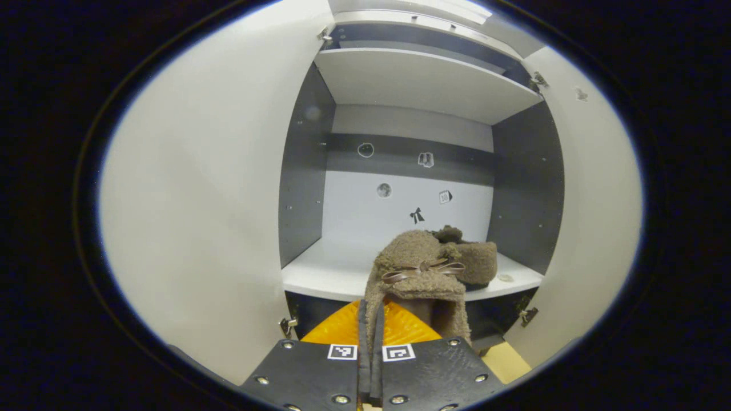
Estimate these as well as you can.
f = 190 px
I need the actual distance from the point at [476, 279] to the point at [348, 199], not the on-screen one. I need it in inches. Number only.
15.2
In terms of distance to the camera, which is greater: the point at [509, 257] or the point at [476, 279]?
point at [509, 257]
Camera distance of the point at [407, 192] (inches)? Number only.
19.4
What's nearer the camera in this picture, the point at [302, 105] or the point at [348, 199]?
point at [302, 105]
How much more depth does the point at [448, 210] have than the point at [231, 258] (inches)? Number only.
13.7
Find the real distance, not the image one, between the point at [302, 105] and the point at [407, 192]. I need it in inches. Number only.
14.2
Measure the straight-line distance from the point at [509, 257] to the point at [448, 210]. I need it in inches. Number only.
9.3
